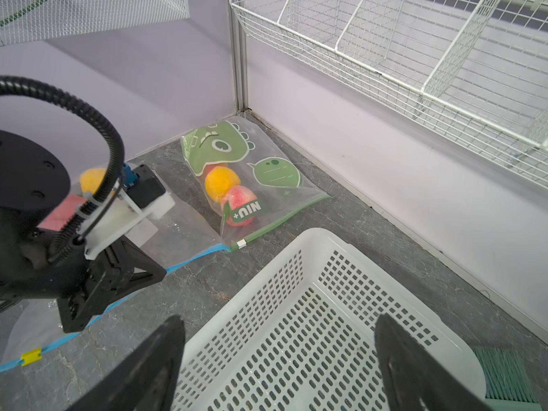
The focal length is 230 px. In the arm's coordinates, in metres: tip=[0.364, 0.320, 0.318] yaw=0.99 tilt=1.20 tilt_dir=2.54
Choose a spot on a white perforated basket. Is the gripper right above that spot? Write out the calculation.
White perforated basket: pixel (281, 353)
Going straight down, the gripper lands at: (264, 394)
Gap right in the picture ≈ 0.023 m
Gap up in the picture ≈ 0.046 m
Picture right, in the arm's axes = (cos(yaw), sin(yaw)) = (cos(0.99), sin(0.99)) = (0.549, 0.836)
Picture up, in the arm's axes = (-sin(yaw), cos(yaw)) = (-0.836, 0.549)
Move = gap right * picture right + gap up * picture up = 0.023 * (0.549, 0.836) + 0.046 * (-0.836, 0.549) = (-0.026, 0.044) m
New position = tip + move = (0.364, 0.320) + (-0.026, 0.044) = (0.338, 0.364) m
Distance to move = sqrt((-0.026)^2 + 0.044^2) = 0.051 m
Lined up (within 0.02 m)? 0.051 >= 0.02, so no
